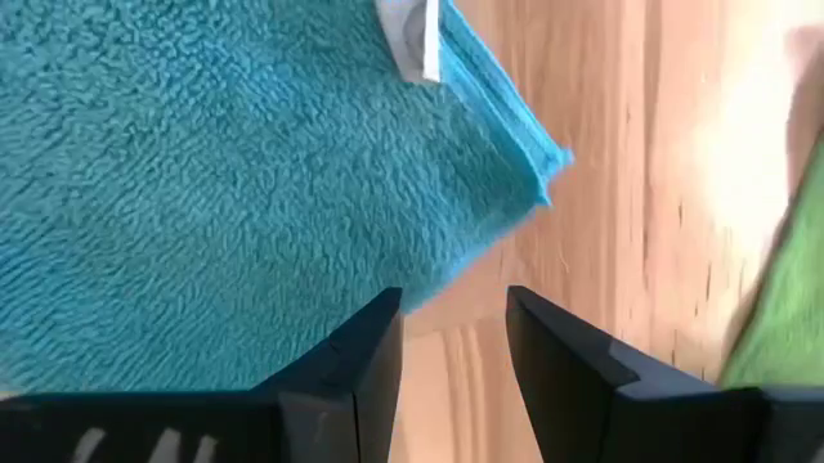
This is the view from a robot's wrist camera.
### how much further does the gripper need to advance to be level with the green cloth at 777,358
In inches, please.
1.4 in

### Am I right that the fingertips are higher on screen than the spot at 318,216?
No

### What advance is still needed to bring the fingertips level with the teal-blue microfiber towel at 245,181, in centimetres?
1.4 cm

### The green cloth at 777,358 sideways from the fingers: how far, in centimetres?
Right by 12.6 cm

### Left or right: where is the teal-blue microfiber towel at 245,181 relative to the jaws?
Left

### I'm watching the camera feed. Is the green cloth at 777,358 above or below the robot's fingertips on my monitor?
Below

